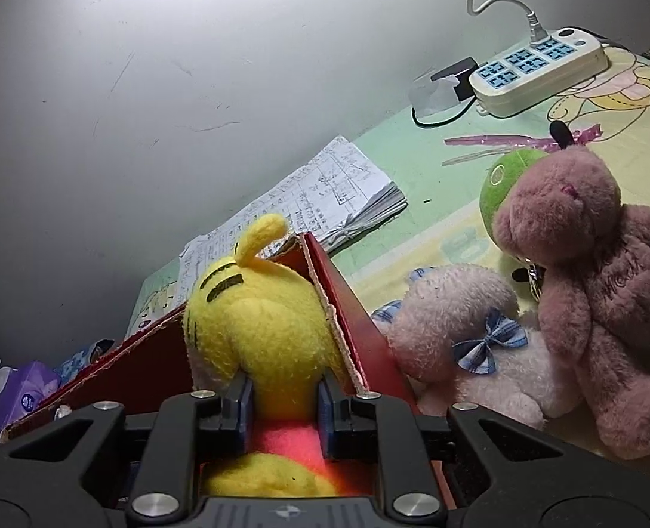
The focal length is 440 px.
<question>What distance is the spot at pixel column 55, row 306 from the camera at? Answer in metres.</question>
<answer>0.698 m</answer>
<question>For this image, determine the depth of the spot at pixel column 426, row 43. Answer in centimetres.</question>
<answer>55.9 cm</answer>
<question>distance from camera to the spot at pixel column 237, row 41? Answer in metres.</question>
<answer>0.526 m</answer>
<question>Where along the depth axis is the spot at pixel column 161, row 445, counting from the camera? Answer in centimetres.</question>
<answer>7.1 cm</answer>
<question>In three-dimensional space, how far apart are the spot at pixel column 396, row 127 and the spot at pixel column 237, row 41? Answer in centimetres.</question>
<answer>24.0 cm</answer>
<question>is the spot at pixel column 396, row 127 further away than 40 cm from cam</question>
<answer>yes</answer>
